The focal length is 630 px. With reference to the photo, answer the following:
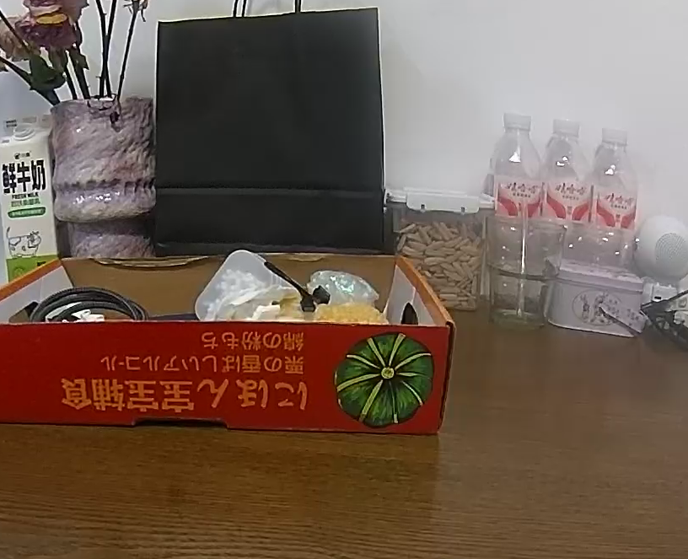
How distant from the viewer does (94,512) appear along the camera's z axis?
0.899 feet

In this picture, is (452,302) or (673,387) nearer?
(673,387)

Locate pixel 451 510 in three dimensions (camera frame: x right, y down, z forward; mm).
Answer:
(57, 113, 299)

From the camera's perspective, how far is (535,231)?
0.678 m

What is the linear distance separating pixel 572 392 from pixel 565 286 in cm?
20.4

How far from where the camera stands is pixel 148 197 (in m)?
0.716

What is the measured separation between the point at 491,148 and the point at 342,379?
0.491 m

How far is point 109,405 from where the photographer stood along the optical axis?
363 mm

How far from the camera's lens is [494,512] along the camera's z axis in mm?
298

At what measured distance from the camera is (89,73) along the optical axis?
0.668 metres

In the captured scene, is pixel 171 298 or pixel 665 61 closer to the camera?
pixel 171 298

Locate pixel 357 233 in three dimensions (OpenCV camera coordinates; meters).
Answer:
(0.015, -0.050, 0.677)

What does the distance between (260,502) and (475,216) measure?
1.481ft

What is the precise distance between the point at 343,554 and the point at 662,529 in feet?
0.578

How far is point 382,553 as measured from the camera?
26.1cm

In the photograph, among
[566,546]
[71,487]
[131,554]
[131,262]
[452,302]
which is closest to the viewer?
[131,554]

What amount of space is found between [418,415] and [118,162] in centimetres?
48.6

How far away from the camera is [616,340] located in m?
0.621

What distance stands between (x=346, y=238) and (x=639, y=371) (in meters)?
0.332

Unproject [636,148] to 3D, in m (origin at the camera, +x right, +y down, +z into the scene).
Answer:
(0.379, -0.183, 0.736)

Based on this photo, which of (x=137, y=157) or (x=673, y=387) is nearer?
(x=673, y=387)

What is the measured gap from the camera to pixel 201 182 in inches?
27.08

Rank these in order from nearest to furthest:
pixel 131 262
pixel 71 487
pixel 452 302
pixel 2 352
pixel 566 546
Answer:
1. pixel 566 546
2. pixel 71 487
3. pixel 2 352
4. pixel 131 262
5. pixel 452 302
